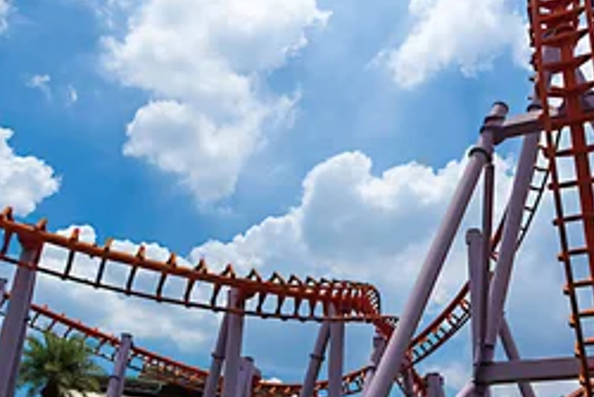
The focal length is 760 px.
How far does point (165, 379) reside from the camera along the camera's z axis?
131 feet

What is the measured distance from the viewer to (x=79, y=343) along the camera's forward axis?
39.5m

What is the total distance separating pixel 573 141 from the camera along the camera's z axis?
16512 mm

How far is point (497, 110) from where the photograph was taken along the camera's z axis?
1686cm

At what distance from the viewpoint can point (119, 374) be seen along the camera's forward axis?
115 feet

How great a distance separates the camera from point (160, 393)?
58.8m

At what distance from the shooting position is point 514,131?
1669 cm

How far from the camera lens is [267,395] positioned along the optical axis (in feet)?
136

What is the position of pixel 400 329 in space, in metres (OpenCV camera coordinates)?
(1.91, 2.41, 13.78)

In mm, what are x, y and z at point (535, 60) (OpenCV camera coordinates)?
(5260, -2990, 16773)

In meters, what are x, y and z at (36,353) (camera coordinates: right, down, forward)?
(-13.17, 7.94, 39.25)

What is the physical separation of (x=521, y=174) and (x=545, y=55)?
2.84 metres

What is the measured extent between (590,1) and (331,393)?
54.9 feet

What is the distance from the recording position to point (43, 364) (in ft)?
129
